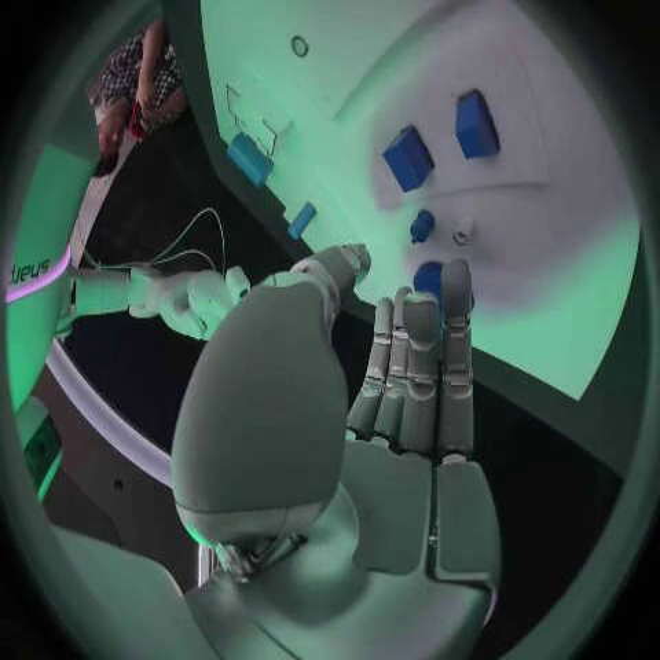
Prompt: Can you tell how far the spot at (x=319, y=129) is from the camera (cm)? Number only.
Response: 11.5

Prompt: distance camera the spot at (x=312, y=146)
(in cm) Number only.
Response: 13.6

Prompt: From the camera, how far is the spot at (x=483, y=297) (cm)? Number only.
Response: 12.5

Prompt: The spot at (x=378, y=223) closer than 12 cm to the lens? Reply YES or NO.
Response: NO

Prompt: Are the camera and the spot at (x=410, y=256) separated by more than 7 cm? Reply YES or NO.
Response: YES

